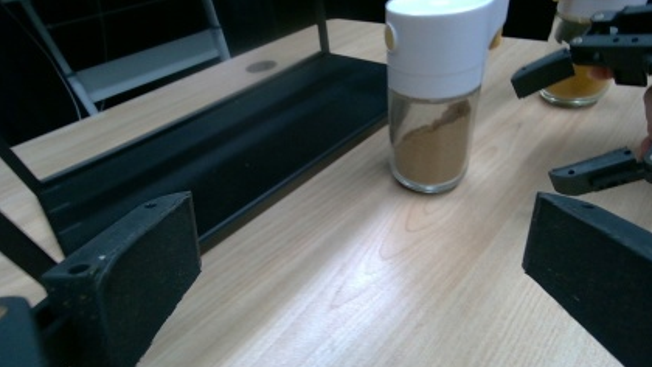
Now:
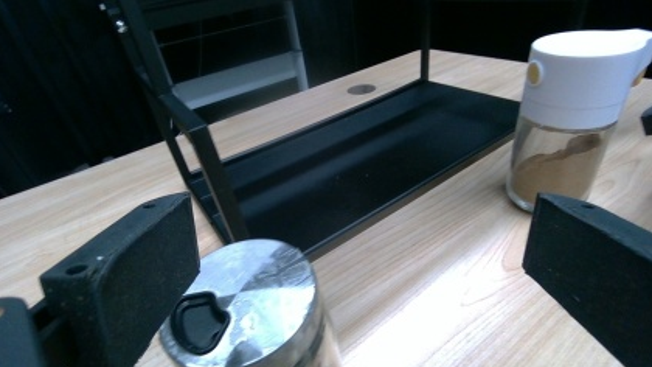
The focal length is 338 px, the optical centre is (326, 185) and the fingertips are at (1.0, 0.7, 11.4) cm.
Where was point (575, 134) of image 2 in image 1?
[442, 103]
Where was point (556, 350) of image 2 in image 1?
[422, 346]
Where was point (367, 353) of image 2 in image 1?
out of view
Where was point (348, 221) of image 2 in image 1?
[215, 222]
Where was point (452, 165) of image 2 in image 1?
[338, 145]
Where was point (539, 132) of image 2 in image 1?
[409, 105]
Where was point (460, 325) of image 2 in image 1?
[326, 332]
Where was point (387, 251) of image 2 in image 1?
[260, 252]
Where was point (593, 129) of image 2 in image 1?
[458, 97]
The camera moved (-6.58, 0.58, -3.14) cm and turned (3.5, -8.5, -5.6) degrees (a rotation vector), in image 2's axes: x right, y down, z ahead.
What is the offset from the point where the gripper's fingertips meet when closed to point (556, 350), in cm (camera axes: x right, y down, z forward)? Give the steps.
Same point in image 1: (422, 346)
Lens distortion: small
Without the rotation = (422, 346) rotated by (-3.5, 8.5, 5.6) degrees = (464, 394)
Shift in x = 464 - 556 = -92 px
Pixels from centre = 464 - 326 = 138 px
Depth = (focal length · move right - pixels from centre · move ahead) / shift = (338 · (-6.58) - 138 · (-3.14)) / (-92) = (-2224.04 - (-433.32)) / (-92) = -1790.72 / (-92) = 19.5 cm
Right of the camera ≈ 13.5 cm
Down from the camera ≈ 9.6 cm
Offset = (right, down, depth) - fingertips = (13.5, 9.6, 19.5) - (1.0, 0.7, 11.4) = (12.5, 8.9, 8.1) cm
Between the fingers? no
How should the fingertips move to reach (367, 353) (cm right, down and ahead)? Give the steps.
Same point in image 1: out of view, so can't triangulate
Estimated depth ≈ 20.7 cm
Right of the camera = (x - centre x) · depth / focal length = (367 - 326) · 20.7 / 338 = 2.5 cm
Down from the camera = (y - centre y) · depth / focal length = (353 - 185) · 20.7 / 338 = 10.3 cm
Offset = (right, down, depth) - fingertips = (2.5, 10.3, 20.7) - (1.0, 0.7, 11.4) = (1.5, 9.6, 9.3) cm
Between the fingers? no
